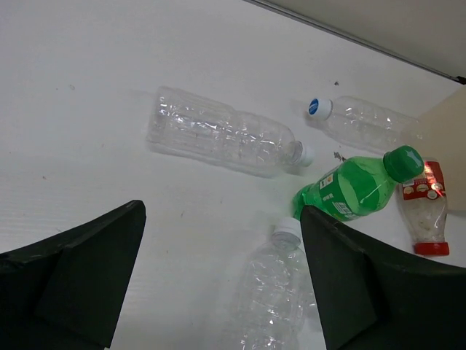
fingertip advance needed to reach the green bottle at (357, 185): 0.09 m
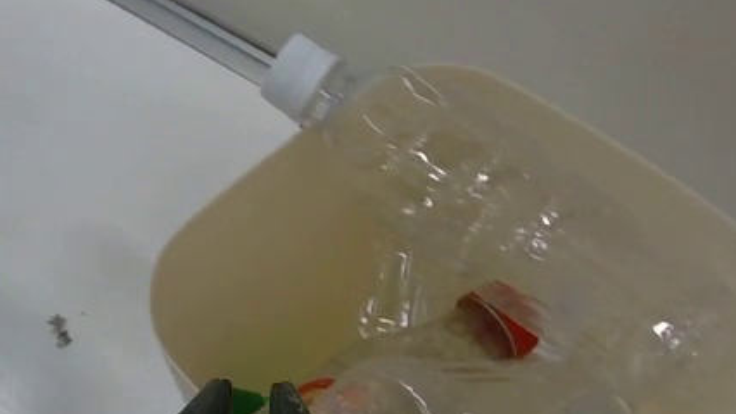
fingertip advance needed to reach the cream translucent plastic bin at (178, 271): 0.10 m
